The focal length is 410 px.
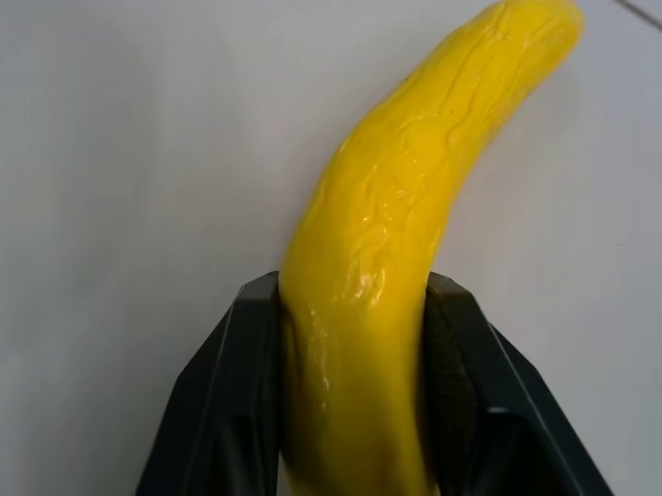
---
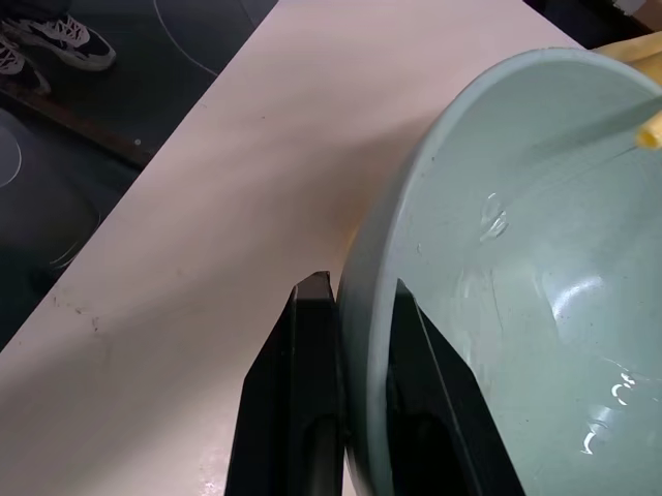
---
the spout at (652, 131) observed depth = 103 mm
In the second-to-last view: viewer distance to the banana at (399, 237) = 72 mm
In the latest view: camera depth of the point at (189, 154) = 277 mm
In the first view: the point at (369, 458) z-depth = 63 mm
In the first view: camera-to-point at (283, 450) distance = 70 mm
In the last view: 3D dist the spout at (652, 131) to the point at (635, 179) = 27 mm
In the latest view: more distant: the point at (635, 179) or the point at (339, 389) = the point at (635, 179)
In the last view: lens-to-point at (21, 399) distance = 199 mm
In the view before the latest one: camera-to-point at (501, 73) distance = 94 mm
